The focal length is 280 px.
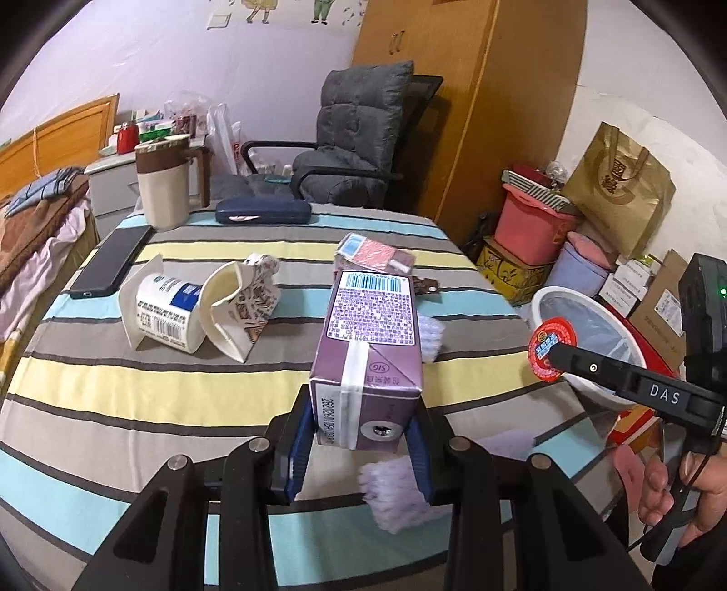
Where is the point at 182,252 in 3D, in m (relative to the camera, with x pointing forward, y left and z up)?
(0.286, 0.218, 0.080)

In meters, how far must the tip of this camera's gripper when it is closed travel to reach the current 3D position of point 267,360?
0.102

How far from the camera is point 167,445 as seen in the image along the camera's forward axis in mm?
131

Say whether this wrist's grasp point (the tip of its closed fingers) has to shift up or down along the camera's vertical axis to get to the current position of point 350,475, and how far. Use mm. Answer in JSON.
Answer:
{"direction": "down", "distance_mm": 59}

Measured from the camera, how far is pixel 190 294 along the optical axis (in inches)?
6.74

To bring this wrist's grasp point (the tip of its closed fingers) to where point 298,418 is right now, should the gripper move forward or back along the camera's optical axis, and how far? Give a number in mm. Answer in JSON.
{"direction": "back", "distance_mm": 42}

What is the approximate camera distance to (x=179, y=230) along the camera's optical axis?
0.327 meters

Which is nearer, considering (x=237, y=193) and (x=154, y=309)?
(x=154, y=309)

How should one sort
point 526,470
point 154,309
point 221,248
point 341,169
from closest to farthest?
point 526,470 < point 154,309 < point 221,248 < point 341,169

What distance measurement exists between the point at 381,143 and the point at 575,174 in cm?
59.9

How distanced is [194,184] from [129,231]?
0.452m

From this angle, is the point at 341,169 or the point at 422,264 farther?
the point at 341,169

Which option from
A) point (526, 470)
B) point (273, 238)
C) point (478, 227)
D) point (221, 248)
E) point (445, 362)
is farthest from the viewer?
point (478, 227)

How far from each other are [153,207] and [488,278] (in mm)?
918

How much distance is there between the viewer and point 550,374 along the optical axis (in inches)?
6.46

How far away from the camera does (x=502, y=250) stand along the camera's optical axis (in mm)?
801

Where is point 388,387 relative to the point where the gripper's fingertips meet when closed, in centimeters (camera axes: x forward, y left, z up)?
(-4.4, -0.9, 1.3)

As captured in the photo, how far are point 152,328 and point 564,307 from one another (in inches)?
22.15

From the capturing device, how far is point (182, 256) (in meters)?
0.282

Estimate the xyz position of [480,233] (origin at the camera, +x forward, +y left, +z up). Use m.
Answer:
(0.829, -0.393, 0.277)

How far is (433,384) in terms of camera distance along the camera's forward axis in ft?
0.712

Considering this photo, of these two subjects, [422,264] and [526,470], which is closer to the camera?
[526,470]

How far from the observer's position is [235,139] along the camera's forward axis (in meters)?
0.848

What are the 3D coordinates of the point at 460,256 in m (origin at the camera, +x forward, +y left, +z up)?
(0.422, -0.160, 0.100)

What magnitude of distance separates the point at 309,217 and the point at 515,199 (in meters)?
0.667

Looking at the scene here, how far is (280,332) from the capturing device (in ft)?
0.748

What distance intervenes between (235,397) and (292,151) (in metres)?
1.187
